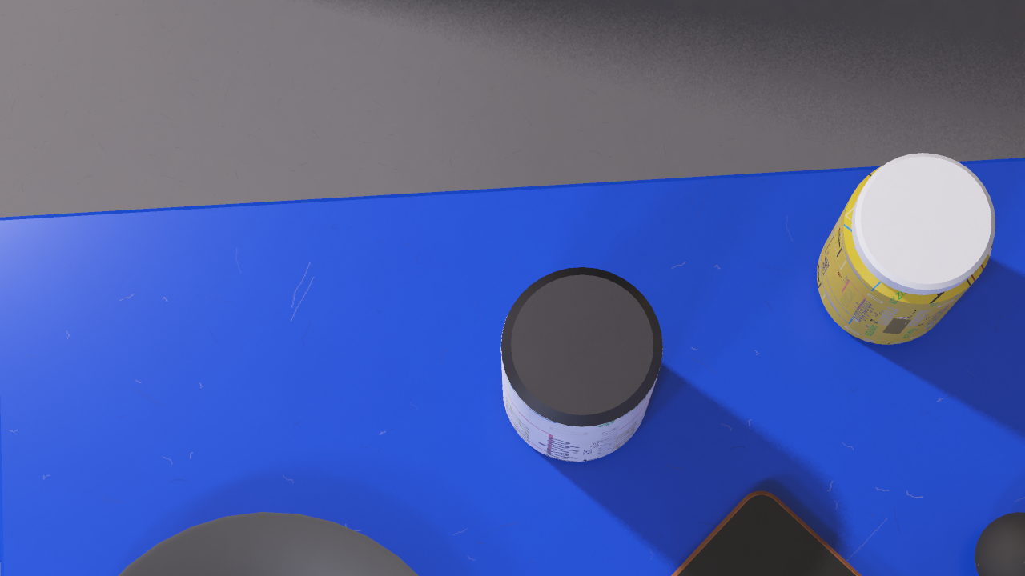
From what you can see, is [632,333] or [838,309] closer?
[632,333]

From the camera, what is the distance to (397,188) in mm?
1844

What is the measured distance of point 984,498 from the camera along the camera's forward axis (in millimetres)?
1160

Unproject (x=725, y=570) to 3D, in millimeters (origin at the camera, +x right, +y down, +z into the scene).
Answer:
(94, 125, 1146)

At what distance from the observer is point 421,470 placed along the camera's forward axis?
3.817 feet

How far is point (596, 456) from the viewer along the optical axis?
1.150 metres

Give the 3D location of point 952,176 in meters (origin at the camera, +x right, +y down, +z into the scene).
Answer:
(0.181, -0.046, 1.061)

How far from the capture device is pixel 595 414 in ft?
3.429

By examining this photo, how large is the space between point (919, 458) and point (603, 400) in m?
0.191

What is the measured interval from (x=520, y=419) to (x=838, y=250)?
15.3 cm

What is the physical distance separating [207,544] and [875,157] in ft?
2.747

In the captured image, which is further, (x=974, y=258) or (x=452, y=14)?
(x=452, y=14)

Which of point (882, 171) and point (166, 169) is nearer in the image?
point (882, 171)

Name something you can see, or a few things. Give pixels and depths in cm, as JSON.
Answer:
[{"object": "can", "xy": [579, 362], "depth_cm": 104.9}]

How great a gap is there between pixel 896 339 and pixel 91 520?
1.212 feet

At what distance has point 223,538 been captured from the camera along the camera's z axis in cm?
113.8

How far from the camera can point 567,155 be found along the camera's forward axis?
184.8 centimetres

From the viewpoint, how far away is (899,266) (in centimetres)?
105.4
